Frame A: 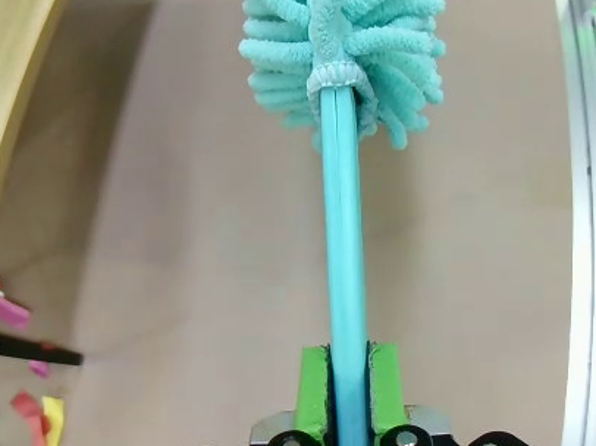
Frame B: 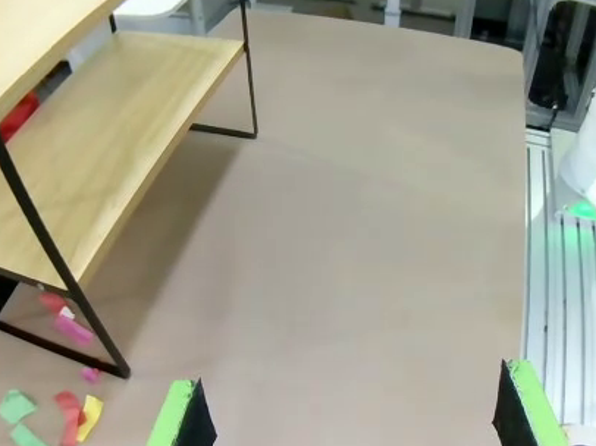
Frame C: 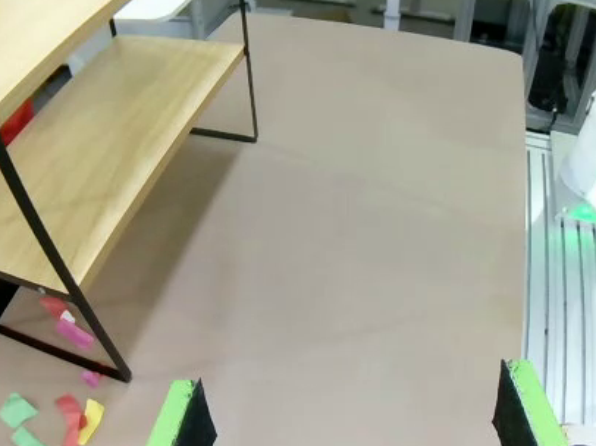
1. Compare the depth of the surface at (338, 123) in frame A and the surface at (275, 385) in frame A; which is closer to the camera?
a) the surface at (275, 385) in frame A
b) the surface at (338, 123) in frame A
b) the surface at (338, 123) in frame A
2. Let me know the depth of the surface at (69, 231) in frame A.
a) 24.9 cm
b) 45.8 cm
b) 45.8 cm
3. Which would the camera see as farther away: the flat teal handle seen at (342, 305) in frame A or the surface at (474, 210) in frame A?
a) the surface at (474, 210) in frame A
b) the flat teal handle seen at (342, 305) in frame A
a) the surface at (474, 210) in frame A
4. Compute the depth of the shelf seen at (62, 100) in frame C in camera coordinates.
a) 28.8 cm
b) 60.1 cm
b) 60.1 cm
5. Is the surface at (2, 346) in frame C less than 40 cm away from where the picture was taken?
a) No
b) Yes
a) No
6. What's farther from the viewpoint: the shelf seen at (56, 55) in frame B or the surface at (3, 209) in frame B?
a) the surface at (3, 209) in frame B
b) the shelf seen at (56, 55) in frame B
a) the surface at (3, 209) in frame B
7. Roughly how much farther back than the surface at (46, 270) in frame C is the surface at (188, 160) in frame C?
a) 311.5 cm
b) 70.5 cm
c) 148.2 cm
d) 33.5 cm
d) 33.5 cm
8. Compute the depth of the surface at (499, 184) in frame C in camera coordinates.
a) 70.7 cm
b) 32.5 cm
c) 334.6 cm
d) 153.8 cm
a) 70.7 cm
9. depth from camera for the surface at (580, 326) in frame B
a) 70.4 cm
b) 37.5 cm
a) 70.4 cm
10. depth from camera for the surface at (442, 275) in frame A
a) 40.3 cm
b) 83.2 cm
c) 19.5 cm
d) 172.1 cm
a) 40.3 cm
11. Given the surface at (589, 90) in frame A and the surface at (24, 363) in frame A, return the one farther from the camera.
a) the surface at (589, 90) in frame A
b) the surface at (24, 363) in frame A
a) the surface at (589, 90) in frame A
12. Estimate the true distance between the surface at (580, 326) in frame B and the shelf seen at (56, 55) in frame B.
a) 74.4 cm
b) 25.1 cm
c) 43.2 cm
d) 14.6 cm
a) 74.4 cm
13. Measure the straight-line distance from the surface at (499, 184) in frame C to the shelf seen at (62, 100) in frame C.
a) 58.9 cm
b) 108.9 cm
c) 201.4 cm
a) 58.9 cm
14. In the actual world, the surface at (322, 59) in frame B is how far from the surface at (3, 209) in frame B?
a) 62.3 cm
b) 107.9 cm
a) 62.3 cm
